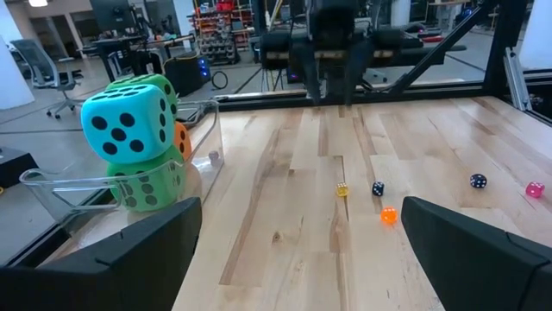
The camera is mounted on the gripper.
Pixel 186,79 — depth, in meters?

4.48

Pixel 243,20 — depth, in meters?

4.47

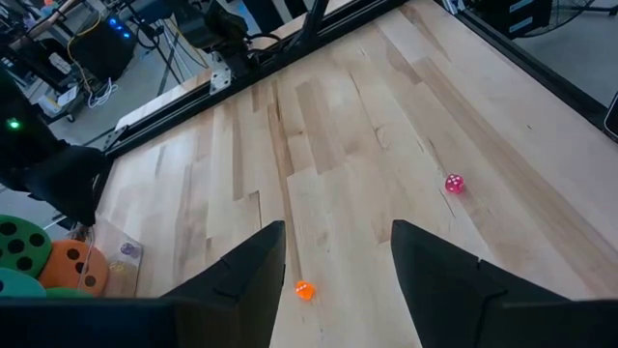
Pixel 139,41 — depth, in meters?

4.68

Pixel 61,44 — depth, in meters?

4.38

